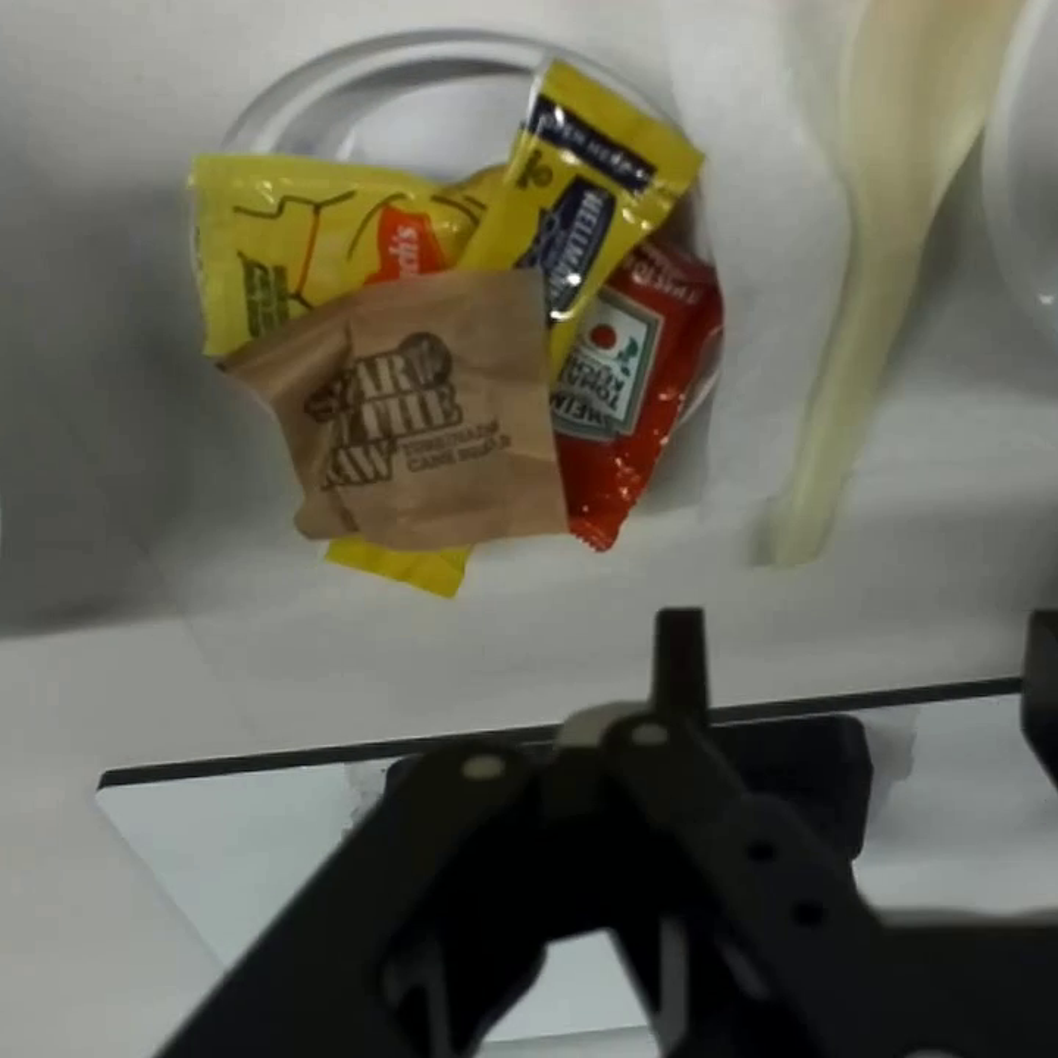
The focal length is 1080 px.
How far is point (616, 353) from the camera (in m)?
0.189
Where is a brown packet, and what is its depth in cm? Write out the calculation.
Pixel: (406, 379)
Edges: (376, 283), (410, 550)
Size in pixels = sqrt((410 - 376)**2 + (550 - 283)**2) = 269 px
True size ~ 4.4 cm
Depth = focal length * true size / size in pixels = 1080 * 4.4 / 269 = 17.7 cm
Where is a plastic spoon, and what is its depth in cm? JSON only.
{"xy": [927, 41], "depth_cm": 17.3}
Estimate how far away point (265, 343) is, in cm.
18.0
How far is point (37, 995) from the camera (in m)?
0.380
